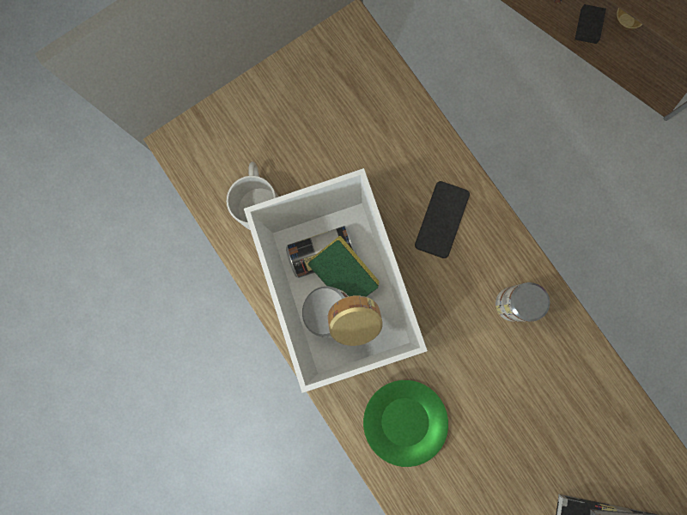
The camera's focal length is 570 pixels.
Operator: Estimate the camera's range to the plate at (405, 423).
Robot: 106.6 cm.
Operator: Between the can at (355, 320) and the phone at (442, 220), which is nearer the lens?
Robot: The can.
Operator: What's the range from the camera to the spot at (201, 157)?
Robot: 114.5 cm.
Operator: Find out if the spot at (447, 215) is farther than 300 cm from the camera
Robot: Nope.
